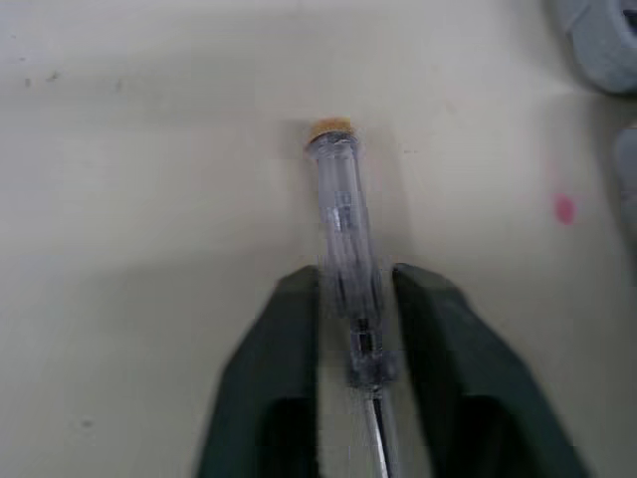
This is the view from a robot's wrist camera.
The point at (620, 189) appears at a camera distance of 5in.
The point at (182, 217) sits 4in from the camera.
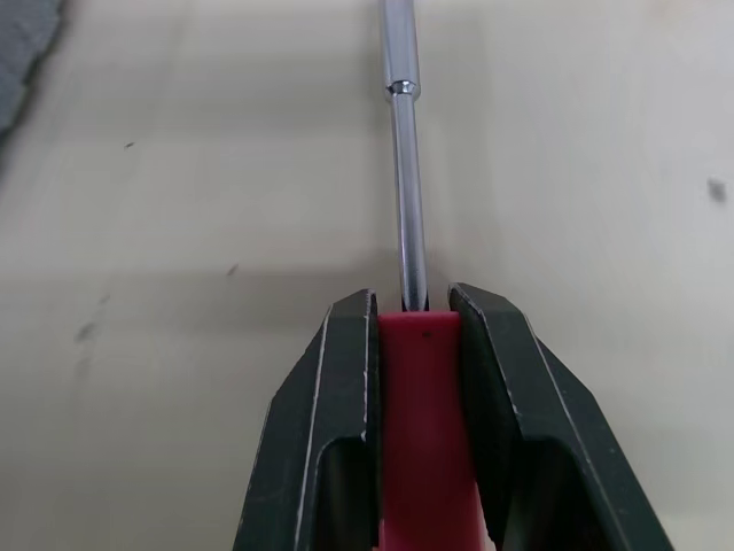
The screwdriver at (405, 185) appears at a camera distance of 4in.
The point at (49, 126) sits 5in from the camera.
